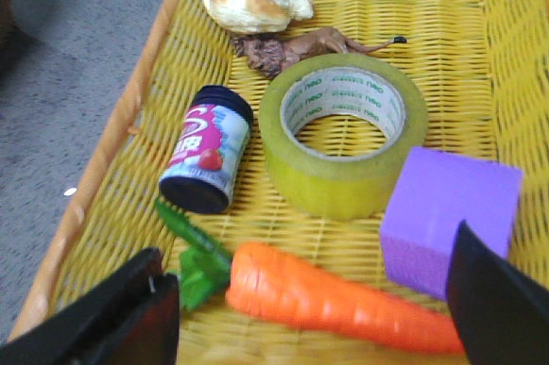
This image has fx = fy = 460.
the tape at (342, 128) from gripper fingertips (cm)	25.2
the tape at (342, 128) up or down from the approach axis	down
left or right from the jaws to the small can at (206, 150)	left
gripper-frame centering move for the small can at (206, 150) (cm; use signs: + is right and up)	(-6.4, -3.5)
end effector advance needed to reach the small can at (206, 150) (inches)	7.2
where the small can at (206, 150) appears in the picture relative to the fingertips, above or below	above
